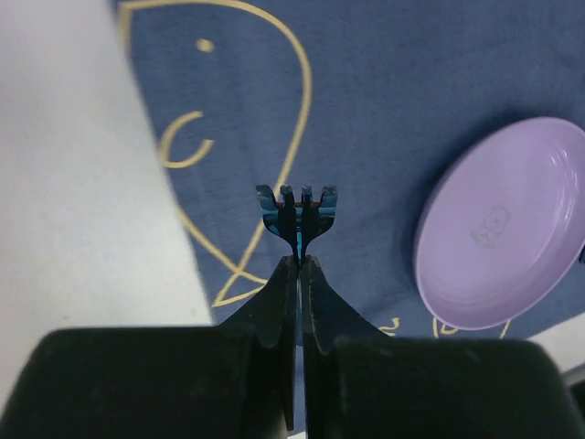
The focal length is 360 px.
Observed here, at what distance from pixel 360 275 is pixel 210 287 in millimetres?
125

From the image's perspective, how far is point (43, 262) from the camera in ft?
0.749

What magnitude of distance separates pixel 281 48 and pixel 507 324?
1.215 ft

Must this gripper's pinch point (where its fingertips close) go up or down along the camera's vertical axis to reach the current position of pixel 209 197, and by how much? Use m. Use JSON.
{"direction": "up", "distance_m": 0.035}

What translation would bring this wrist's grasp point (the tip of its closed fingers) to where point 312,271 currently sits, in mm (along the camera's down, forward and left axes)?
(-2, -26, -4)

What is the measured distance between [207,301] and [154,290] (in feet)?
0.129

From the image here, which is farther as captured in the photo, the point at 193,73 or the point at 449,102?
the point at 449,102

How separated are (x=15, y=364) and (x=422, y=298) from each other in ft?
1.020

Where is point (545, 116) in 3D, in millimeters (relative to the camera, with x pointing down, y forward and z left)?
(-88, 301, -211)

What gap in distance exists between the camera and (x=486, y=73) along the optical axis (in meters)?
0.269

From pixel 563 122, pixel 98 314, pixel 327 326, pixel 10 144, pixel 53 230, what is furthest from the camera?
pixel 563 122

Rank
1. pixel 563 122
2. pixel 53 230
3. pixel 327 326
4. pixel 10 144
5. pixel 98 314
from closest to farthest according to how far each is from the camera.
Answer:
1. pixel 327 326
2. pixel 10 144
3. pixel 53 230
4. pixel 98 314
5. pixel 563 122

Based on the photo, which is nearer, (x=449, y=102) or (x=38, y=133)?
(x=38, y=133)

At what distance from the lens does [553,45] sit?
0.920 ft

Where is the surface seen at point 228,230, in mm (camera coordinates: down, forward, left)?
(7, 256, 49)

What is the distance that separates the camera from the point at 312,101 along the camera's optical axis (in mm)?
241

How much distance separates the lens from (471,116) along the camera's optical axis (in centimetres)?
27.8

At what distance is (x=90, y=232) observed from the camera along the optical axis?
231 millimetres

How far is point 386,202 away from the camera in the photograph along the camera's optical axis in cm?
28.7

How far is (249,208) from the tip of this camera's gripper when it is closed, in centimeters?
11.5

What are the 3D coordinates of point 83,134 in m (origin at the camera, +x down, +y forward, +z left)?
(-0.050, 0.209, 0.126)

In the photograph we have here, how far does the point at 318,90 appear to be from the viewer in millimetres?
239

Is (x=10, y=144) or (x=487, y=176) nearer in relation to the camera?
(x=10, y=144)

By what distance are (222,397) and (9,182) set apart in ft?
0.793

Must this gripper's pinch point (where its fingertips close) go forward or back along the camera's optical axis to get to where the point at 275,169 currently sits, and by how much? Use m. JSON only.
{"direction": "forward", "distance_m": 0.102}

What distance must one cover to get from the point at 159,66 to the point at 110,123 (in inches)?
1.76

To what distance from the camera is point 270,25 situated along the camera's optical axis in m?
0.215
